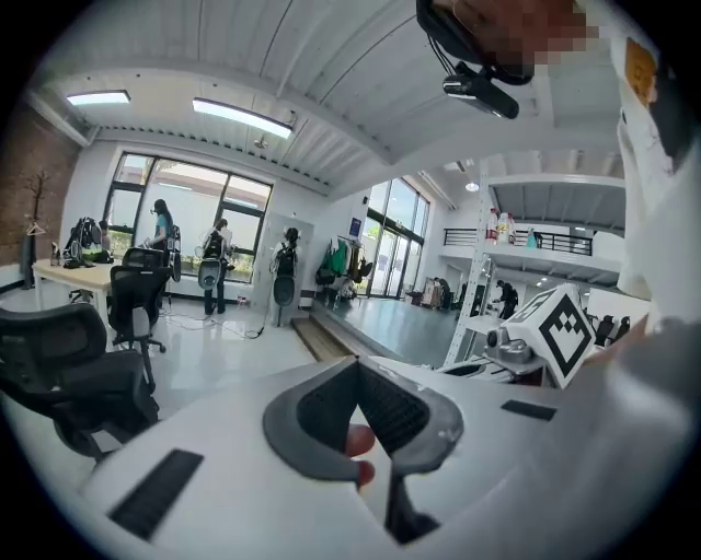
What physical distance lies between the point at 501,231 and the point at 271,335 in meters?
2.678

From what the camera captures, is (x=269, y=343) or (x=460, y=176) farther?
(x=460, y=176)

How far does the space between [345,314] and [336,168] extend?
8.983 feet

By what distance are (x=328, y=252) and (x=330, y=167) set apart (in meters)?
1.790

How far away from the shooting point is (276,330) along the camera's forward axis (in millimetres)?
2329

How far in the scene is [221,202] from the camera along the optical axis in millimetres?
2592

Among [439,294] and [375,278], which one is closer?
[375,278]

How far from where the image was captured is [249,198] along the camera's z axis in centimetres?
289.4

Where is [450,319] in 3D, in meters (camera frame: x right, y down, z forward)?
(2.907, 1.274, 4.444)

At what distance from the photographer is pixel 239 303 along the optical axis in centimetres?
268.6

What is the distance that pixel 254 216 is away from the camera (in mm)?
3032

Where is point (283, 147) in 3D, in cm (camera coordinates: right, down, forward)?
(-116.9, -218.1, 221.2)

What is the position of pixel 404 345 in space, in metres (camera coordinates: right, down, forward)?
(0.699, 0.924, 2.104)

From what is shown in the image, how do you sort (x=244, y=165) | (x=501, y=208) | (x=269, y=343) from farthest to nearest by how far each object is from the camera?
(x=244, y=165), (x=269, y=343), (x=501, y=208)

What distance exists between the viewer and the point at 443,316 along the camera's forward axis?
4.724 meters

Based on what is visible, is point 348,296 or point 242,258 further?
point 348,296

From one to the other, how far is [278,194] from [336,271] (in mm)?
2075

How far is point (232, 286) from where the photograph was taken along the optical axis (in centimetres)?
276.3

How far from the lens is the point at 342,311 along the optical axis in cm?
318.7

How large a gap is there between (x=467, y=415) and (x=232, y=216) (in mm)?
3915

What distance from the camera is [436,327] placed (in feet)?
10.827

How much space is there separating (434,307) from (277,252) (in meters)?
5.815

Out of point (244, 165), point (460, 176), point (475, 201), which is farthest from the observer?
point (475, 201)
